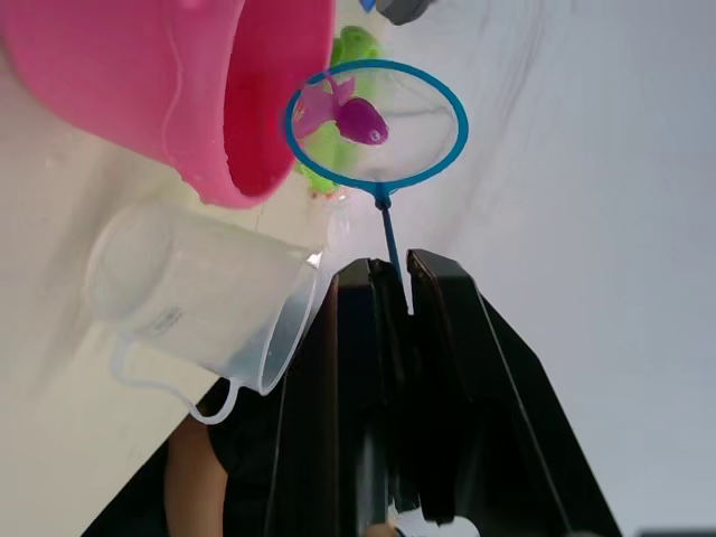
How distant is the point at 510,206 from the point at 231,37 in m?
0.630

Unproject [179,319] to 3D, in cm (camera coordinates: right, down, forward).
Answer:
(-9.1, 2.8, 22.2)

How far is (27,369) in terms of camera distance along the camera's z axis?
20.6 cm

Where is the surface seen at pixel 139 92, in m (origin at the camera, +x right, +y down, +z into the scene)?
(-0.064, -0.050, 0.127)

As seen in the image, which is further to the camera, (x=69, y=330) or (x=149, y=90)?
(x=69, y=330)

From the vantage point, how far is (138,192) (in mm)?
235

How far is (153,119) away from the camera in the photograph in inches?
5.17

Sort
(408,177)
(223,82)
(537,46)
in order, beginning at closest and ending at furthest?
1. (223,82)
2. (408,177)
3. (537,46)

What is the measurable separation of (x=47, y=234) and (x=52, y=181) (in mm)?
25

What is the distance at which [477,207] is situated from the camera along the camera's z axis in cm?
68.4

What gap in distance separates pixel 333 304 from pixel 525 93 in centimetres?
66.9

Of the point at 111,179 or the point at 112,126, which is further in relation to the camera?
the point at 111,179

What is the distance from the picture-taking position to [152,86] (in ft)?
0.407

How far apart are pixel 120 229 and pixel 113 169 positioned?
0.112ft

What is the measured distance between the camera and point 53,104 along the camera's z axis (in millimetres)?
151

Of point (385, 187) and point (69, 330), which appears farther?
point (69, 330)

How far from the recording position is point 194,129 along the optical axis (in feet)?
0.420

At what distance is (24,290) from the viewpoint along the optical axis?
190mm

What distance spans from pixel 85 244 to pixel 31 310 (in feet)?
0.125

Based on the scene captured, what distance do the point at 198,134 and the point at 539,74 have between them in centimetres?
63.0

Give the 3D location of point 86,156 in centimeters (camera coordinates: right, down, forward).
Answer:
(-12.1, -4.8, 19.3)

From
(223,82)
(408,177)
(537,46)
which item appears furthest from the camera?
(537,46)

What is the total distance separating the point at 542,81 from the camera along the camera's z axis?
628 millimetres
